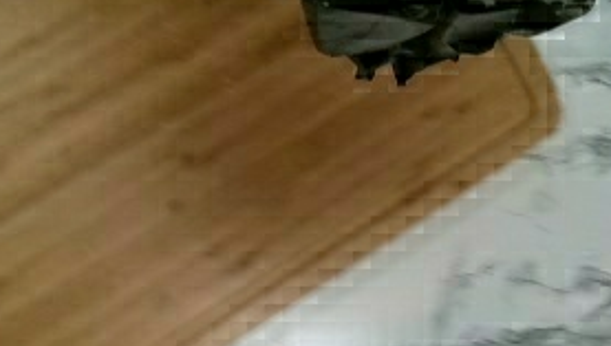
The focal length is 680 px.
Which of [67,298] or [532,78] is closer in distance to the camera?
[67,298]

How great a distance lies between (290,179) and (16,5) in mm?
205

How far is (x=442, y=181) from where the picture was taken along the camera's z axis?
1.346ft

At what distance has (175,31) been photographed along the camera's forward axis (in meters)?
0.42

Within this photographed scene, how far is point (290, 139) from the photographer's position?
407mm

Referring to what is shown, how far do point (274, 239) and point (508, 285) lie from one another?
143 mm

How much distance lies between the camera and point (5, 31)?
41.8cm

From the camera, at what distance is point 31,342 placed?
1.249ft

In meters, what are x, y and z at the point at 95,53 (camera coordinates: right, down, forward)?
(-0.129, -0.073, 0.415)

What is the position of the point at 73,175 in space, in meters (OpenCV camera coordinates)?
(-0.138, 0.001, 0.399)

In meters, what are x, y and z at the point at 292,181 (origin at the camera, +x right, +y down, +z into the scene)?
(-0.008, 0.005, 0.402)

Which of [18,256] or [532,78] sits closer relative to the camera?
[18,256]

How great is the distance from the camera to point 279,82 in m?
0.41

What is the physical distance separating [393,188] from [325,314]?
8.5 cm

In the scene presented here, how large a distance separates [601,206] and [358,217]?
15.0cm

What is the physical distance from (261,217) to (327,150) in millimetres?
56

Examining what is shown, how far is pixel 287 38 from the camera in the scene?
1.381ft

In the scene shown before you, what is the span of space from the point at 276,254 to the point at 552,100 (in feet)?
0.62

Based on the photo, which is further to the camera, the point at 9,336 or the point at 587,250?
the point at 587,250

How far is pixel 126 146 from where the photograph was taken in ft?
1.32

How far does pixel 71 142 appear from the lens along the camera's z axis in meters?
0.40
